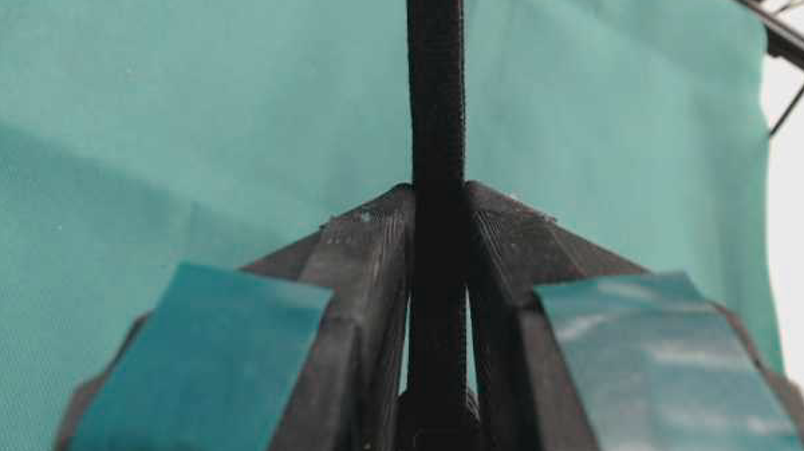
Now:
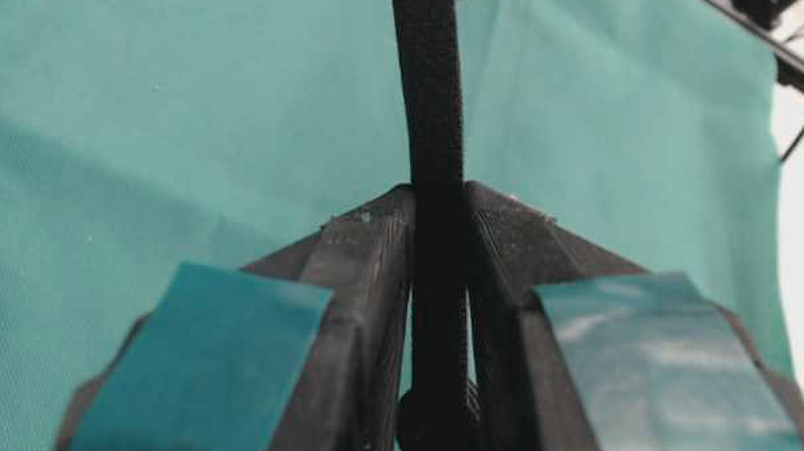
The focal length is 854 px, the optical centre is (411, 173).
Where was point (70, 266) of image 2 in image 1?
[42, 263]
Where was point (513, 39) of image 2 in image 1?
[499, 16]
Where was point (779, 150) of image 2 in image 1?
[768, 127]
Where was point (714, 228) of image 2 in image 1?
[703, 206]
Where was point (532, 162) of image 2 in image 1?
[518, 143]
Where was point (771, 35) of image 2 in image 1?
[761, 6]
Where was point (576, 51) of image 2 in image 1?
[563, 27]
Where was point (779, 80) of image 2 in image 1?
[769, 53]
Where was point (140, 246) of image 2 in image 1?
[114, 240]
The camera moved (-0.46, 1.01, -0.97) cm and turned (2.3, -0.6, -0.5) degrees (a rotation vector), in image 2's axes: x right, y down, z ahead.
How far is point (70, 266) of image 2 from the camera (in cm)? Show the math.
In image 1: (42, 263)
Lens distortion: small
Without the rotation = (42, 263) rotated by (-2.3, 0.6, 0.5) degrees = (50, 294)
Shift in y = 294 − 266 = 28 px
Pixels from centre = 294 − 173 = 121 px
Depth = (focal length × move down − pixels from centre × move ahead) ÷ shift = (854 × 1.01 − 121 × (-0.97)) ÷ 28 = (862.54 − (-117.37)) ÷ 28 = 979.91 ÷ 28 = 35.0 cm
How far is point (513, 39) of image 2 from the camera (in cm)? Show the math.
In image 1: (499, 16)
Lens distortion: small
Without the rotation = (499, 16) rotated by (-2.3, 0.6, 0.5) degrees = (509, 52)
Shift in y = 52 − 39 = 13 px
Pixels from centre = 52 − 173 = -121 px
Depth = (focal length × move down − pixels from centre × move ahead) ÷ shift = (854 × 1.01 − (-121) × (-0.97)) ÷ 13 = (862.54 − 117.37) ÷ 13 = 745.17 ÷ 13 = 57.3 cm
